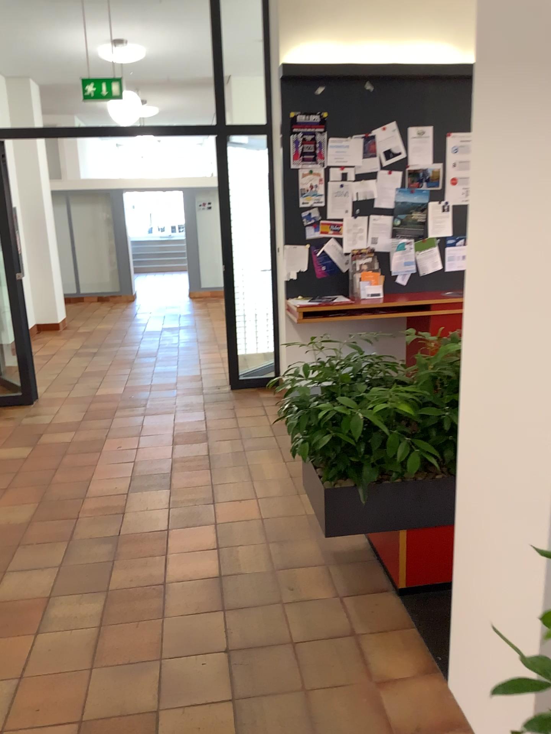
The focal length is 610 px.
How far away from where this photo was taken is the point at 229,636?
2.38 meters

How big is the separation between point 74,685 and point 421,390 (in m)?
1.70

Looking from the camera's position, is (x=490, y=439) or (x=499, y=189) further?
(x=490, y=439)

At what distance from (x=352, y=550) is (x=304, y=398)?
93 centimetres

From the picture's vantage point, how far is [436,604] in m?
2.50

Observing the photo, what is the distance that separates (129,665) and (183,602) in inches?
15.7

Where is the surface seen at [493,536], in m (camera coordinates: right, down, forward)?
(0.61, 0.49, 1.69)

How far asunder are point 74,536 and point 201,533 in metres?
0.66

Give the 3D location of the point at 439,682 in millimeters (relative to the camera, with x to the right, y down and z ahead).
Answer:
(572, 1124, 2115)

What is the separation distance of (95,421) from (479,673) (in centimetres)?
370

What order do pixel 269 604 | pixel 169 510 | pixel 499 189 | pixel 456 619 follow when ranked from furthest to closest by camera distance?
pixel 169 510 > pixel 269 604 > pixel 456 619 > pixel 499 189

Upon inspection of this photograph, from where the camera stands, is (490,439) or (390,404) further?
(390,404)

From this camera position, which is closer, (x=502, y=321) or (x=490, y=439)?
(x=502, y=321)

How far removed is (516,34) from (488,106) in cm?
17

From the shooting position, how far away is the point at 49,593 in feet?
8.83

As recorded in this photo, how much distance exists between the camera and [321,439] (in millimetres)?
2393

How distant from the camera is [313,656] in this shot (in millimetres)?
2262

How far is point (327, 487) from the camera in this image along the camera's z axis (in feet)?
8.13

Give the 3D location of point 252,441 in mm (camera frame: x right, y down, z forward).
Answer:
(-159, 605, 4457)

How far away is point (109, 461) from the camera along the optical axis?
13.5ft

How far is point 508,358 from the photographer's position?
1548mm

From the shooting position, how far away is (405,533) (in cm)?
256

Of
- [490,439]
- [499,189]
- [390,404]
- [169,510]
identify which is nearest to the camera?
[499,189]
